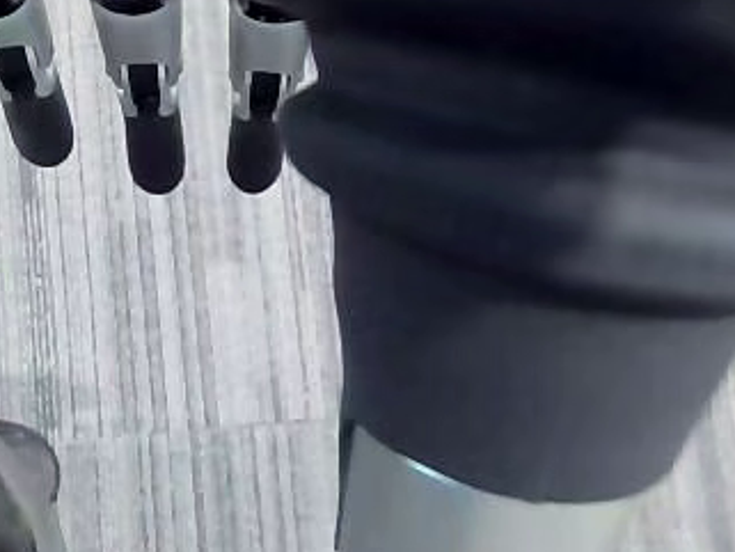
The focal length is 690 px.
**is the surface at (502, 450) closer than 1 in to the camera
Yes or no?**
no

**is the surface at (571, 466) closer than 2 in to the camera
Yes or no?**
no

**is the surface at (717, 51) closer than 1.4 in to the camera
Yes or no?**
no

